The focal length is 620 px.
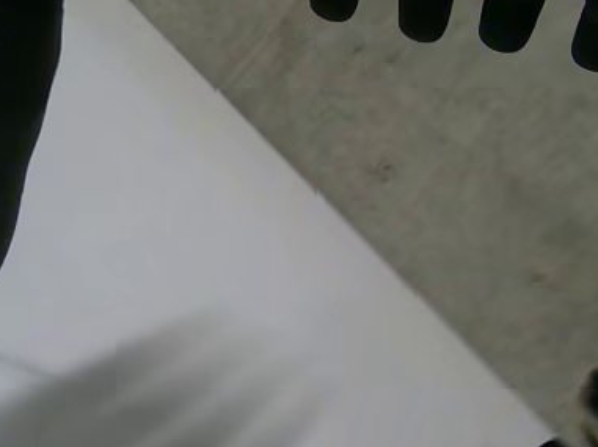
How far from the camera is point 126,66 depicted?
586 mm

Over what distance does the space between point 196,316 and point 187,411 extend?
73 mm

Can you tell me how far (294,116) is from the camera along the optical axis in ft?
2.378

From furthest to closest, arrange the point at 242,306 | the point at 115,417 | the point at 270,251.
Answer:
the point at 270,251 → the point at 242,306 → the point at 115,417

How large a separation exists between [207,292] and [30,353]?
0.139 meters

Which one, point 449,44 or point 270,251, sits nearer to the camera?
point 270,251

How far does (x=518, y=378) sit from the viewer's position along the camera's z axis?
2.180 feet

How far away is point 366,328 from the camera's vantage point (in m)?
0.505

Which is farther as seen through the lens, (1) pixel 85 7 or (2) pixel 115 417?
(1) pixel 85 7

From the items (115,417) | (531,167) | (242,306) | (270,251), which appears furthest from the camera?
(531,167)

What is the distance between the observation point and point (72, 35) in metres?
0.547

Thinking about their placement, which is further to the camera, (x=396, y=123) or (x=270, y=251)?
(x=396, y=123)

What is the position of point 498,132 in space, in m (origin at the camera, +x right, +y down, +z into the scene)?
(0.208, -0.095, 0.647)

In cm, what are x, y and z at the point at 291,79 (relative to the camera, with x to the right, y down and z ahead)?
(-0.9, -16.5, 72.2)

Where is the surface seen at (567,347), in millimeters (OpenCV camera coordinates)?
(285, 132, 644)

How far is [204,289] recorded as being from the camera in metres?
0.374

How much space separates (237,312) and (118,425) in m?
0.138

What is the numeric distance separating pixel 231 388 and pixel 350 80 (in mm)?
460

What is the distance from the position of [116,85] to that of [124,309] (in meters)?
0.282

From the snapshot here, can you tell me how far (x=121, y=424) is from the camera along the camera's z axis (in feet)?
0.819

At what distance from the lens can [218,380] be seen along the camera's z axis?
1.034 ft

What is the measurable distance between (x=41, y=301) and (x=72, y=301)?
1.7 centimetres

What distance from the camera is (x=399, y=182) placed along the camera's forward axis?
2.263 ft
